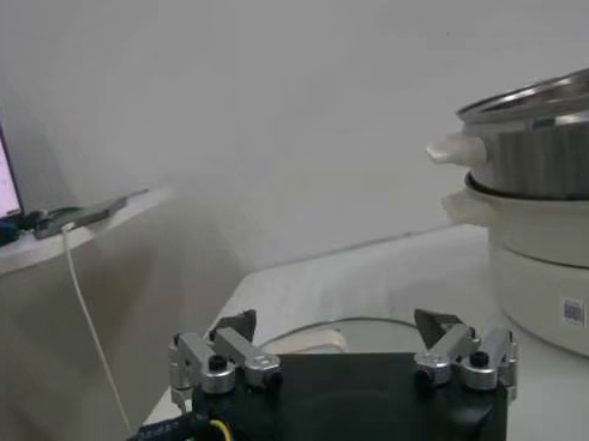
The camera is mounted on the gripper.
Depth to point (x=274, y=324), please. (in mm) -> 552
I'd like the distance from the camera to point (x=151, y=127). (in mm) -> 761
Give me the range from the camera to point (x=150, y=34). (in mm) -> 713
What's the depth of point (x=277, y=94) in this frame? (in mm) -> 702
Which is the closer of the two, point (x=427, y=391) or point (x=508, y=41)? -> point (x=427, y=391)
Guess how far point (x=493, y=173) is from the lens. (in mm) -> 335
